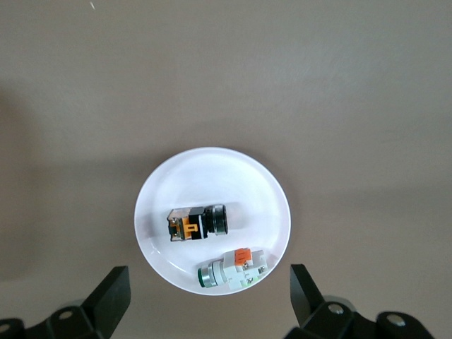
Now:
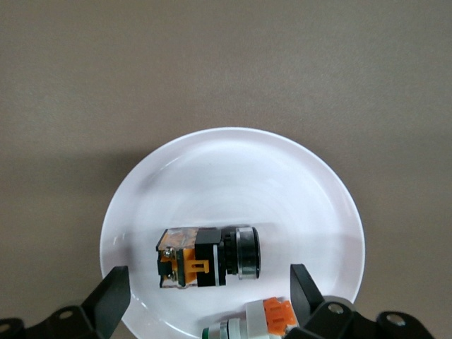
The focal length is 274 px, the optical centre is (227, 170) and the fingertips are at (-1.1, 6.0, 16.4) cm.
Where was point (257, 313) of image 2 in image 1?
[230, 257]
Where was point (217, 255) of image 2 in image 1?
[201, 221]
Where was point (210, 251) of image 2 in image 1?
[197, 218]
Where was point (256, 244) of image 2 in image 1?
[223, 214]
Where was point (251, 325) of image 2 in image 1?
[225, 263]
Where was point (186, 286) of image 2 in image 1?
[185, 239]
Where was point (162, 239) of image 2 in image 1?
[170, 214]
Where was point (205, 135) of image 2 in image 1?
[193, 152]
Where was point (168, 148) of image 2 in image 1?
[171, 161]
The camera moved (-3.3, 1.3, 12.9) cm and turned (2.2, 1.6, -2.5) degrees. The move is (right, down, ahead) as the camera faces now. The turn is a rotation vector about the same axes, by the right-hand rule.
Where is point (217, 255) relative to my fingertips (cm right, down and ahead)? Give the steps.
In image 1: (201, 221)
Lens distortion: small
With the camera's turn undone = (201, 221) rotated by (-2.2, -1.6, 2.5) degrees = (191, 231)
Shift in x = 191 - 217 = -26 px
Pixels from centre = 191 - 227 = -36 px
Depth = (focal length * move right - pixels from centre * move ahead) / shift = (274 * (-3.3) - (-36) * 12.9) / (-26) = (-904.2 - (-464.4)) / (-26) = -439.8 / (-26) = 16.9 cm
Right of the camera = (x - centre x) * depth / focal length = (217 - 227) * 16.9 / 274 = -0.6 cm
Down from the camera = (y - centre y) * depth / focal length = (255 - 170) * 16.9 / 274 = 5.2 cm
From the fingertips = (right, down, depth) - fingertips = (-0.6, 5.2, 16.9) - (-1.1, 6.0, 16.4) = (0.5, -0.8, 0.5) cm
Between the fingers? maybe
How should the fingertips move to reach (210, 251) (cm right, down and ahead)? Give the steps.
In image 1: (197, 218)
Lens distortion: small
With the camera's turn undone = (197, 218) rotated by (-2.2, -1.6, 2.5) degrees = (187, 228)
Shift in x = 187 - 210 = -23 px
Pixels from centre = 187 - 227 = -40 px
Depth = (focal length * move right - pixels from centre * move ahead) / shift = (274 * (-3.3) - (-40) * 12.9) / (-23) = (-904.2 - (-516)) / (-23) = -388.2 / (-23) = 16.9 cm
Right of the camera = (x - centre x) * depth / focal length = (210 - 227) * 16.9 / 274 = -1.0 cm
Down from the camera = (y - centre y) * depth / focal length = (251 - 170) * 16.9 / 274 = 5.0 cm
From the fingertips = (right, down, depth) - fingertips = (-1.0, 5.0, 16.9) - (-1.1, 6.0, 16.4) = (0.1, -1.0, 0.5) cm
Between the fingers? maybe
